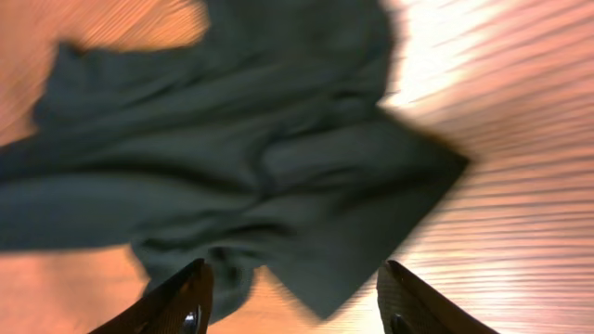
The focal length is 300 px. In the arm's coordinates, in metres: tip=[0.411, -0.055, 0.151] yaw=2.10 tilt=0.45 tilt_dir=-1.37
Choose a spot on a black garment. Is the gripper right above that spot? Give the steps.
Black garment: pixel (217, 152)
Going straight down, the gripper lands at: (379, 158)
Offset right in the image ~ -0.156 m
Offset up in the image ~ -0.013 m
Image right, in the arm's axes = (cos(yaw), sin(yaw)) = (cos(2.10), sin(2.10)) = (-0.505, 0.863)
Image up, in the arm's axes = (-sin(yaw), cos(yaw)) = (-0.863, -0.505)
Move = offset right * image right + offset up * image up = -0.156 * (-0.505, 0.863) + (-0.013) * (-0.863, -0.505) = (0.090, -0.128) m
Goal = tip + move = (0.411, -0.055) + (0.090, -0.128) = (0.501, -0.183) m
Length of the move = sqrt(0.090**2 + (-0.128)**2) = 0.156 m
Lined up (within 0.02 m)? 0.156 >= 0.02, so no
